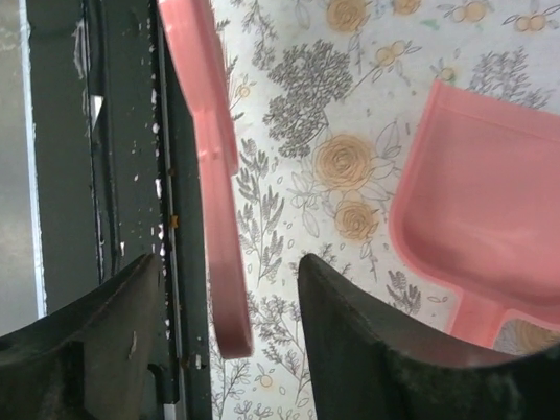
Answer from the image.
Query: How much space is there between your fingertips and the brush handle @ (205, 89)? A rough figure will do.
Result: roughly 0.06 meters
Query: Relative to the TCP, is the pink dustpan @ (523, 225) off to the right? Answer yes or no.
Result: yes
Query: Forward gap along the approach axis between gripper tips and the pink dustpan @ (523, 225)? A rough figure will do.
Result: roughly 0.09 meters
